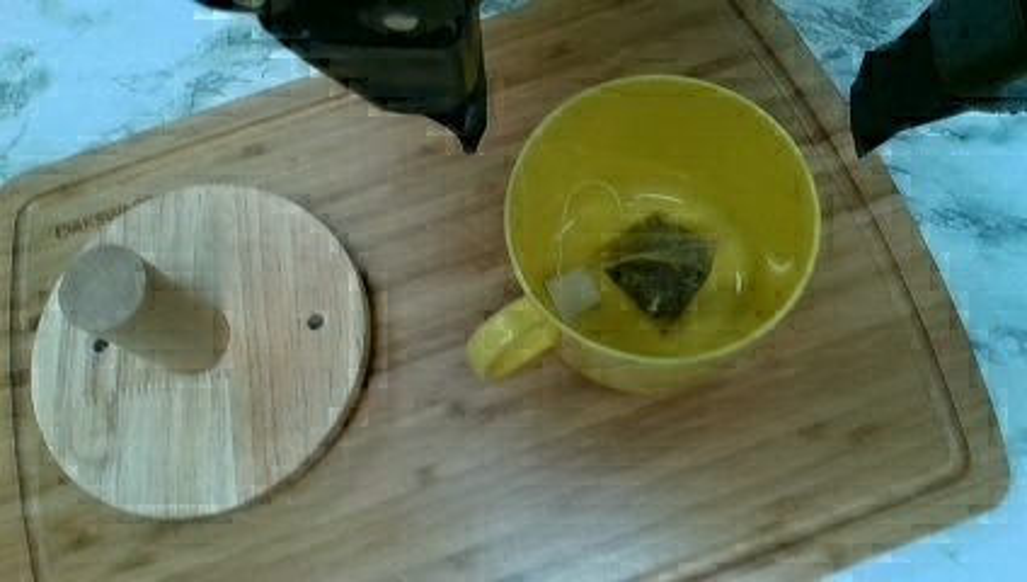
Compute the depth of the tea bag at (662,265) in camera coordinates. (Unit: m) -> 0.323
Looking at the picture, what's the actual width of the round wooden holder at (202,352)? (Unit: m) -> 0.139
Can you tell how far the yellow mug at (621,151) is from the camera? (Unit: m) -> 0.315
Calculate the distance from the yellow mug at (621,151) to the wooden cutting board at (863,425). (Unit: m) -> 0.152
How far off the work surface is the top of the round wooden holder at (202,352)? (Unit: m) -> 0.106
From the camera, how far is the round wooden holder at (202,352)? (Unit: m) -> 0.295
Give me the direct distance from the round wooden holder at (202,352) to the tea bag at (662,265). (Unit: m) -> 0.192
